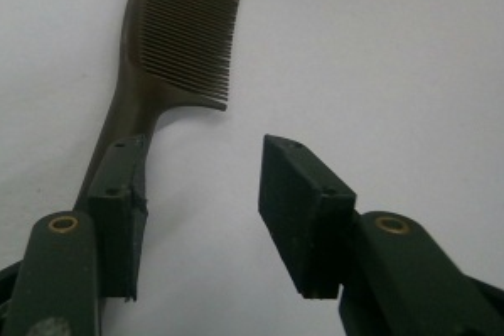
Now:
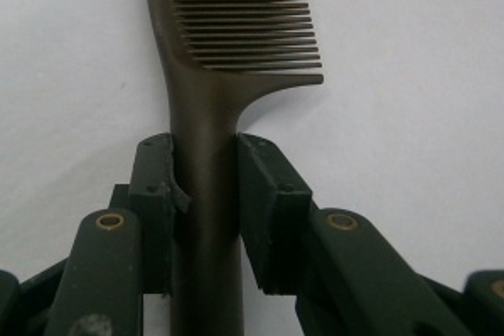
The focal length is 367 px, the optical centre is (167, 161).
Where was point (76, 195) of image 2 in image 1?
[32, 149]
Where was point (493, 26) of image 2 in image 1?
[360, 80]
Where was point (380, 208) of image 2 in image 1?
hidden
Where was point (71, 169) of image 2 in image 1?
[32, 130]
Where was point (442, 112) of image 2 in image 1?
[321, 130]
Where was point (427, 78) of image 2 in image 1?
[312, 106]
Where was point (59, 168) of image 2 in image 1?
[23, 127]
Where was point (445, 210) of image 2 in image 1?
hidden
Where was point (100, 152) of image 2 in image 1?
[58, 121]
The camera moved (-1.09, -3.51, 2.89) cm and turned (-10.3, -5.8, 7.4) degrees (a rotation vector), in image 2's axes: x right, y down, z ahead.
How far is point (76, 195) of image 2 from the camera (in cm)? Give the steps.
Same point in image 1: (32, 149)
Lens distortion: small
Without the rotation = (32, 149) rotated by (10.3, 5.8, -7.4) degrees = (66, 99)
Parallax in y = 99 - 195 = -96 px
Pixels from centre = 99 - 161 = -62 px
Depth = (focal length * move down - pixels from centre * move ahead) / parallax = (367 * (-3.51) - (-62) * 2.89) / (-96) = (-1288.17 - (-179.18)) / (-96) = -1108.99 / (-96) = 11.6 cm
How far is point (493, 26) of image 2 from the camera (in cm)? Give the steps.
Same point in image 1: (360, 80)
Lens distortion: small
Without the rotation = (360, 80) rotated by (10.3, 5.8, -7.4) degrees = (407, -31)
Parallax in x = 407 - 493 = -86 px
Pixels from centre = 407 - 167 = 240 px
Depth = (focal length * move right - pixels from centre * move ahead) / parallax = (367 * (-1.09) - 240 * 2.89) / (-86) = (-400.03 - 693.6) / (-86) = -1093.63 / (-86) = 12.7 cm
